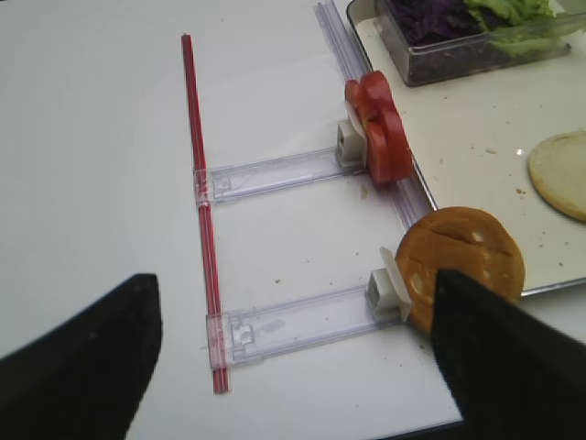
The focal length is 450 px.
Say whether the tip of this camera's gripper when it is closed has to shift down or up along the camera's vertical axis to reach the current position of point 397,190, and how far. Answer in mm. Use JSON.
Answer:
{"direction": "up", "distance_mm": 35}

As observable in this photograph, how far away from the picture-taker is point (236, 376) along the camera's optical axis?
29.3 centimetres

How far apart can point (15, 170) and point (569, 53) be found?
0.514 metres

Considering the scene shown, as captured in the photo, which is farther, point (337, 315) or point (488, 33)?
point (488, 33)

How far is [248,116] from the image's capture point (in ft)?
1.349

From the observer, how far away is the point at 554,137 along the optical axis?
36.2 cm

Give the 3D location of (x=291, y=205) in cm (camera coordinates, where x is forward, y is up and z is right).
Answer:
(36.0, -0.5, -0.2)

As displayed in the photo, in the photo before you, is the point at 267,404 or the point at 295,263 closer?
the point at 267,404

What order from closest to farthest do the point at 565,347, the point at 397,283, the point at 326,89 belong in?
1. the point at 565,347
2. the point at 397,283
3. the point at 326,89

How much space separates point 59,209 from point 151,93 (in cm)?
13.8

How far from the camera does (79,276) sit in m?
0.335

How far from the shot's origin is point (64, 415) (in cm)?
7.1

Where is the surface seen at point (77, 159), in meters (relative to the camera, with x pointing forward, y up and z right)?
(0.393, 0.034, -0.189)

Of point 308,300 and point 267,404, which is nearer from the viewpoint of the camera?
point 267,404

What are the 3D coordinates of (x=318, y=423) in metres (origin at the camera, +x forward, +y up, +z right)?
(0.276, -0.137, 0.015)

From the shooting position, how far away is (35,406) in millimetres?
63

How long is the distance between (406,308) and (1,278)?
294 millimetres

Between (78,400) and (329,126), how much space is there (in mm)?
350

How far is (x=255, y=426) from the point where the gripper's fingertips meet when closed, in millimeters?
194

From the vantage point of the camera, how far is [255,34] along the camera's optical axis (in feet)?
1.543

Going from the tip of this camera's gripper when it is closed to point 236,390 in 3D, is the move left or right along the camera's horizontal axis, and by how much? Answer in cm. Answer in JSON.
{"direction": "left", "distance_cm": 3.8}

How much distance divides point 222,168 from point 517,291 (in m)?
0.239

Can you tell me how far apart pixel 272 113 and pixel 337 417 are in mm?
257

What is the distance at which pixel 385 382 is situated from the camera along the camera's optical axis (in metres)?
0.286

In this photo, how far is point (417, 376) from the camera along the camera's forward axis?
28.7 centimetres

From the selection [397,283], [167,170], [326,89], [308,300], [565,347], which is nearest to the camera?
[565,347]

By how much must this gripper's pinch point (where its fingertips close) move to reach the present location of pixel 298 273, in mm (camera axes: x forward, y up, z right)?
(208, -27, 2)
